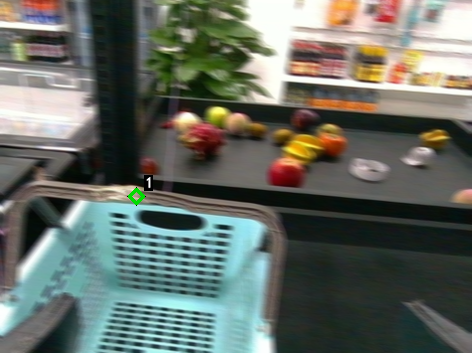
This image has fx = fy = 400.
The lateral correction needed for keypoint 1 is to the left.
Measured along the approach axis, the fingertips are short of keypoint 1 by 29 centimetres.
